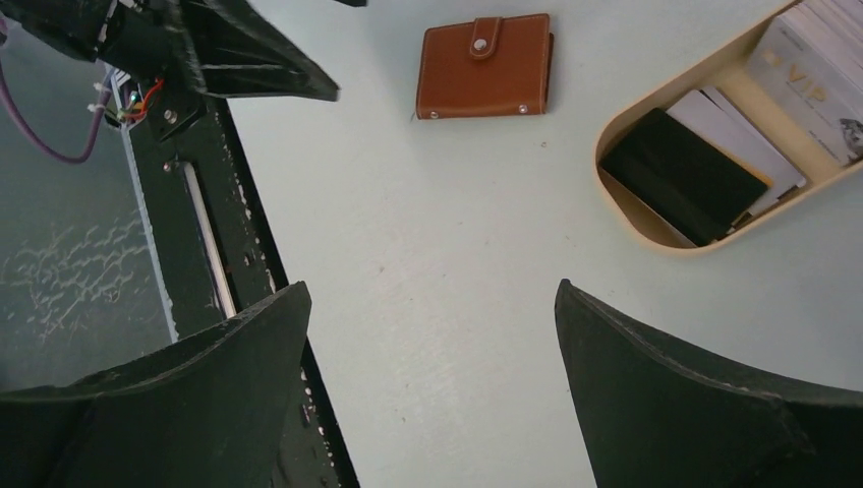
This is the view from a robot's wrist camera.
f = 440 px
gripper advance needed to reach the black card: 132 millimetres
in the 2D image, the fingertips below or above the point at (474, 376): above
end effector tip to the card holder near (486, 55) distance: 258 millimetres
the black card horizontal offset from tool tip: right: 157 millimetres
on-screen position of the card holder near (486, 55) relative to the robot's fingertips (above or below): above
